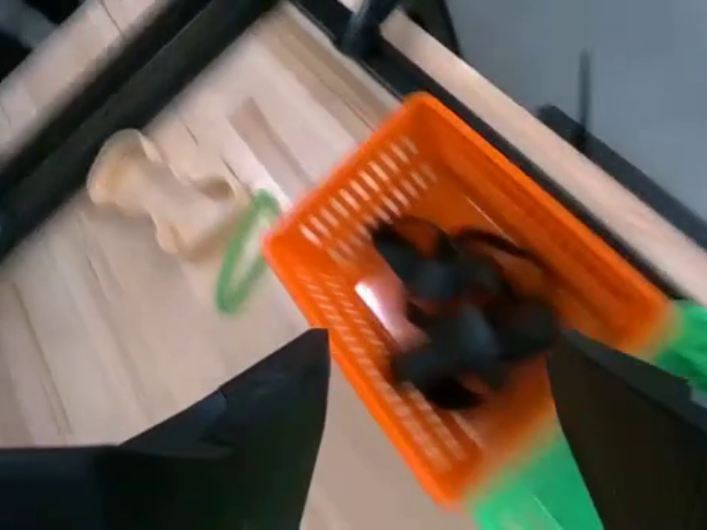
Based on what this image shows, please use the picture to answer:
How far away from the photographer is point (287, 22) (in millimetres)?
367

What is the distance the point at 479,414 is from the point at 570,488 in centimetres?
5.1

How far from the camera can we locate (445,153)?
252 millimetres

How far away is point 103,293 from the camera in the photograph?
36.1 centimetres

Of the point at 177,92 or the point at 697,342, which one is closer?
the point at 697,342

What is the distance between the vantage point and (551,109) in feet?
2.134

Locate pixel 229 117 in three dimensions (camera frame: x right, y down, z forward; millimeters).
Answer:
(-90, -109, 363)

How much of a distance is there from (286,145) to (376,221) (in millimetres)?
103

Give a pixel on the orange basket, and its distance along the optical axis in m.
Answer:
(479, 339), 0.213 m

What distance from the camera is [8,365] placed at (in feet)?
1.239

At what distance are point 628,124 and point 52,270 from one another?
3.818 ft

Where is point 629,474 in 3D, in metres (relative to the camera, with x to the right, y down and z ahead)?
(0.043, 0.033, 0.071)

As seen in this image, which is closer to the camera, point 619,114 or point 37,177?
point 37,177

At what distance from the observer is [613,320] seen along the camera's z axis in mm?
201

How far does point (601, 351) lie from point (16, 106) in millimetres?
551

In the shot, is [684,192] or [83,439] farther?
[684,192]

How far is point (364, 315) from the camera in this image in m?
0.262

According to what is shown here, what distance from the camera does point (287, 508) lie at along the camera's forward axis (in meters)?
0.080
